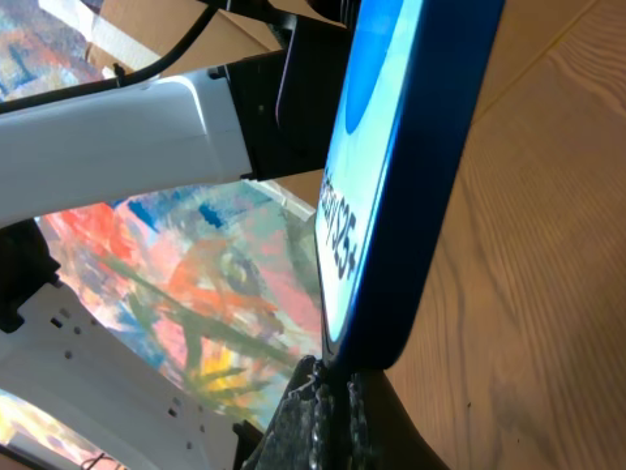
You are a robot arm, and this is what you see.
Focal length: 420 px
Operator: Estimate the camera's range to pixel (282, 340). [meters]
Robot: Estimated at 1.100m.
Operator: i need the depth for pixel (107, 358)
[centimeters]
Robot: Roughly 29.8cm.
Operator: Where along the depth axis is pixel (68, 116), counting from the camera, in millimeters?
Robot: 201mm, roughly.
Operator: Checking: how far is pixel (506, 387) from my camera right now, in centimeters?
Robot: Estimated at 34.9cm.
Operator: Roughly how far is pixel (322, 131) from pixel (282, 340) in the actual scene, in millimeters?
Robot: roughly 959mm
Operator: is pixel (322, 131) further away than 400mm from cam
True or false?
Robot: false
